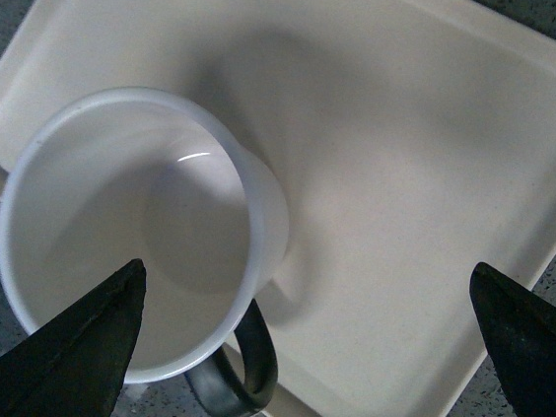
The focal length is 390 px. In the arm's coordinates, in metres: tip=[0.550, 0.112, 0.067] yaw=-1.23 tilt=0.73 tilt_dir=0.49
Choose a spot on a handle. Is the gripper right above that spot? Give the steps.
Handle: pixel (220, 391)
Going straight down, the gripper lands at: (315, 268)
Offset right in the image ≈ -0.028 m
Offset up in the image ≈ -0.037 m
Image right, in the arm's axes = (cos(yaw), sin(yaw)) = (cos(-1.23), sin(-1.23)) = (0.334, -0.942)
Image up, in the arm's axes = (-sin(yaw), cos(yaw)) = (0.942, 0.334)
Move = offset right * image right + offset up * image up = -0.028 * (0.334, -0.942) + (-0.037) * (0.942, 0.334) = (-0.044, 0.014) m
Goal = tip + move = (0.550, 0.112) + (-0.044, 0.014) = (0.506, 0.126) m
Length of the move = sqrt((-0.044)^2 + 0.014^2) = 0.046 m
Lined up (within 0.02 m)? 0.046 >= 0.02, so no
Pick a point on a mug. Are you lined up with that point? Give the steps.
Mug: pixel (110, 168)
Going straight down, the gripper lands at: (315, 268)
Offset right in the image ≈ -0.085 m
Offset up in the image ≈ 0.040 m
Image right, in the arm's axes = (cos(yaw), sin(yaw)) = (cos(-1.23), sin(-1.23)) = (0.334, -0.942)
Image up, in the arm's axes = (-sin(yaw), cos(yaw)) = (0.942, 0.334)
Move = offset right * image right + offset up * image up = -0.085 * (0.334, -0.942) + 0.040 * (0.942, 0.334) = (0.009, 0.093) m
Goal = tip + move = (0.550, 0.112) + (0.009, 0.093) = (0.559, 0.205) m
Length of the move = sqrt(0.009^2 + 0.093^2) = 0.093 m
Lined up (within 0.02 m)? 0.093 >= 0.02, so no
